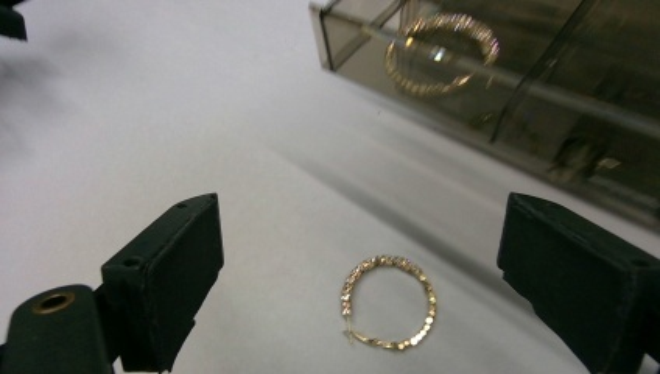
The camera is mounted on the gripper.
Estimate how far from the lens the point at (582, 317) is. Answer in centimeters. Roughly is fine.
Looks like 7 cm.
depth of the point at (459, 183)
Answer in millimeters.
Depth: 187 mm.
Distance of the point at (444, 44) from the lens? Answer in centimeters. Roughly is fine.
Its depth is about 15 cm.
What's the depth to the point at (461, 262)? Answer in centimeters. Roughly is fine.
Depth: 16 cm.
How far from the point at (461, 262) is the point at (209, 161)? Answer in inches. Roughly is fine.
Estimated: 6 in.
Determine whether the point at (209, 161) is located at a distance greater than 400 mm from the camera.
no
